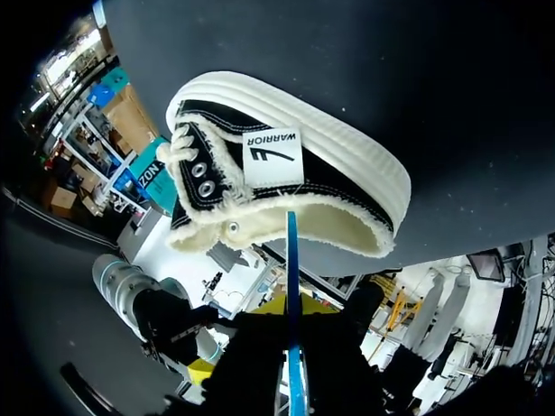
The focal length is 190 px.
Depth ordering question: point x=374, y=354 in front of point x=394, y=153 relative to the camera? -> no
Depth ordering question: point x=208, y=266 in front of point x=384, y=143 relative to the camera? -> no
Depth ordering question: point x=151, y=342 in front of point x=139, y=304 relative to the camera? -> yes
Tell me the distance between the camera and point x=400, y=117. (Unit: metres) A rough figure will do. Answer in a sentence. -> It's 0.08 metres away.
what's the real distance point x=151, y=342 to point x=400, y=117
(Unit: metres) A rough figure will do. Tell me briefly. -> About 0.29 metres.
